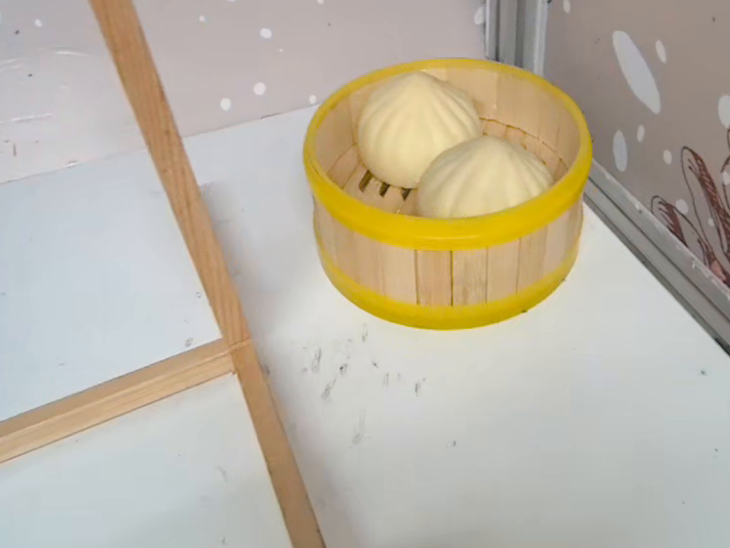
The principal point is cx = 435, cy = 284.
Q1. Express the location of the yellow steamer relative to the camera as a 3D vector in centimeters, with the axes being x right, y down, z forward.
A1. [0.0, -3.4, 33.6]

